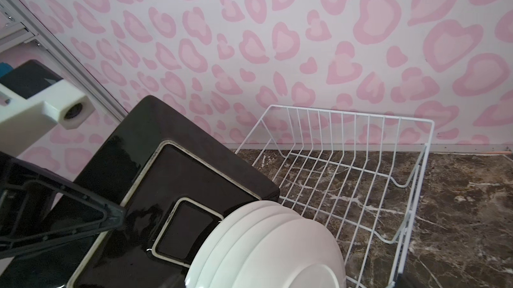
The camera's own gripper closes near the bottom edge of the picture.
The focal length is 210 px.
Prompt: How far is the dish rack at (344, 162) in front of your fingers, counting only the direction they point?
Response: 0.378 metres.

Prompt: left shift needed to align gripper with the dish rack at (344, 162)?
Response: No.

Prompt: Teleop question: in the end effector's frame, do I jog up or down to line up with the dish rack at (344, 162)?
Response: Down.

